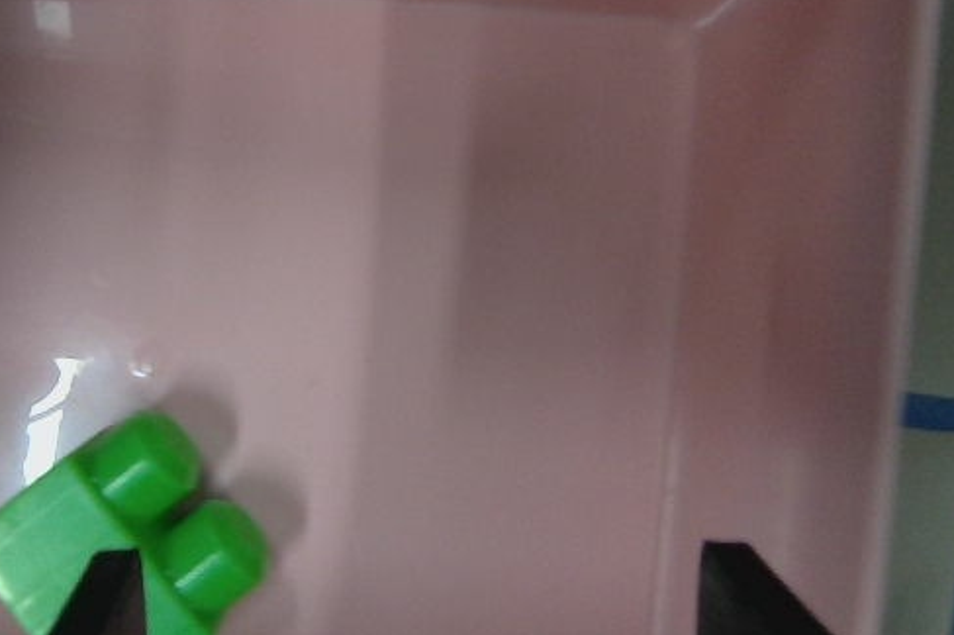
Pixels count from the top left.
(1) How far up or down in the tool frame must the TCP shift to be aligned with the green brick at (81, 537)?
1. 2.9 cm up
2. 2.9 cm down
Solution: 2
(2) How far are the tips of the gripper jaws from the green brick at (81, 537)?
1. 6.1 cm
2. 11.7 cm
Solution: 2
